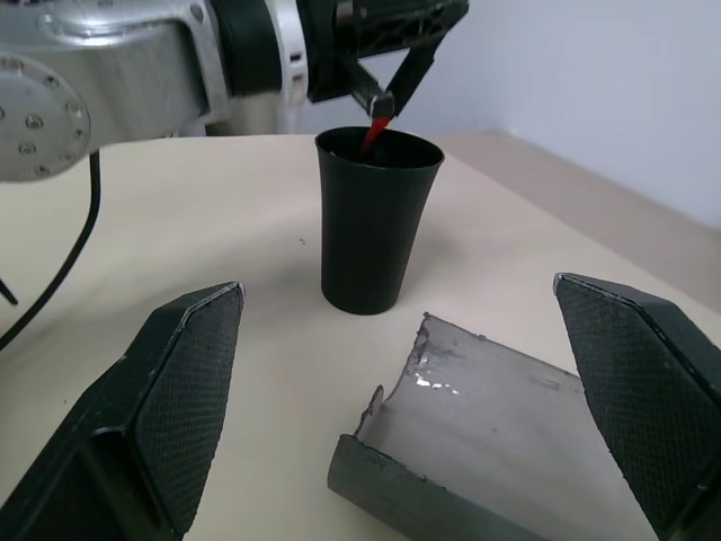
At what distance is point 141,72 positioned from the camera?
173 millimetres

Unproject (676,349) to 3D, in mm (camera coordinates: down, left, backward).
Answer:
(12, -48, -65)

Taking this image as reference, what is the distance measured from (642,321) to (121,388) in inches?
3.15

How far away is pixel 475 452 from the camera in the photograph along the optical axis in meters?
0.23

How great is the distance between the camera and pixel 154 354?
0.07m

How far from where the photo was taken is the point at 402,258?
0.31 m

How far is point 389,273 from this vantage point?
0.998ft

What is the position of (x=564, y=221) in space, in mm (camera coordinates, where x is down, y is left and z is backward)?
(-54, -233, -492)

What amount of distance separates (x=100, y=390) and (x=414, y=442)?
199mm

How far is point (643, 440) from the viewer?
0.07 metres

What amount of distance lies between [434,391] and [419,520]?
0.09m

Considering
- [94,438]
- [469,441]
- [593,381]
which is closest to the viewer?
[94,438]

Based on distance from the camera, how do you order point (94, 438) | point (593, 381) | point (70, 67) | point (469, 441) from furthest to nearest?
point (469, 441) > point (70, 67) > point (593, 381) > point (94, 438)

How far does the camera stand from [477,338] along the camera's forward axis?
0.26 m

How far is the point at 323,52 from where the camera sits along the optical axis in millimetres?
203

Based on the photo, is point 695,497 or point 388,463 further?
point 388,463

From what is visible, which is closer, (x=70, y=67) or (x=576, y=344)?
(x=576, y=344)

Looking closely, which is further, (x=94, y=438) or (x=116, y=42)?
(x=116, y=42)

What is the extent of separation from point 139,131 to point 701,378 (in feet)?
0.66

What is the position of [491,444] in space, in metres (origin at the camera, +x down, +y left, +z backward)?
(0.093, -0.072, -0.234)

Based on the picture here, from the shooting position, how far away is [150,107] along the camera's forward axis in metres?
0.18

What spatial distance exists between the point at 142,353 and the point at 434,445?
0.650 feet
